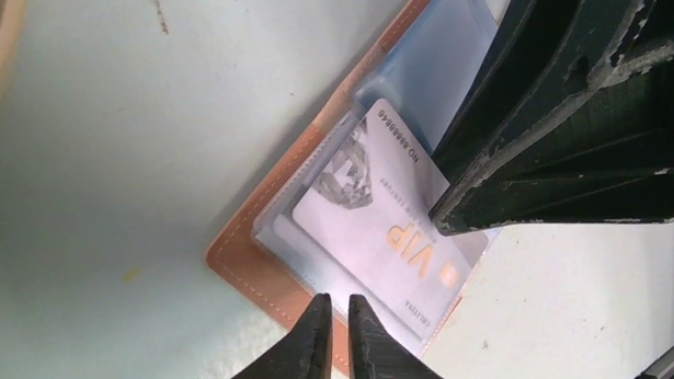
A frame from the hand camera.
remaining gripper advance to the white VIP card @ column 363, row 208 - 3.8 cm
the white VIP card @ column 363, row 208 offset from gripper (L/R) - right by 0.8 cm
